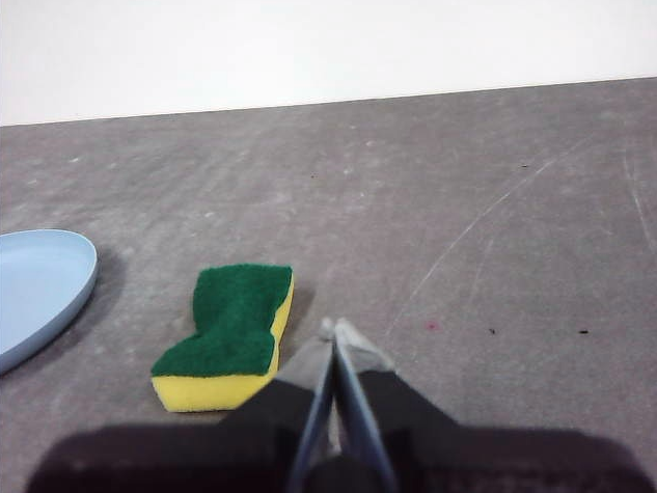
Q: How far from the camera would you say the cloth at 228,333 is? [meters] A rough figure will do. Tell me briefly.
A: Looking through the camera, the cloth at 228,333 is about 0.27 meters away.
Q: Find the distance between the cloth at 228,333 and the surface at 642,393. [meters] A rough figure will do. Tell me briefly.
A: A string stretched from the cloth at 228,333 to the surface at 642,393 would measure 0.22 meters.
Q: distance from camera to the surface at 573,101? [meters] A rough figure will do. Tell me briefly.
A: From the viewpoint of this photo, the surface at 573,101 is 0.62 meters away.
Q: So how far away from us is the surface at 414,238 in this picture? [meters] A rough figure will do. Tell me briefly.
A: The surface at 414,238 lies at roughly 0.39 meters from the camera.
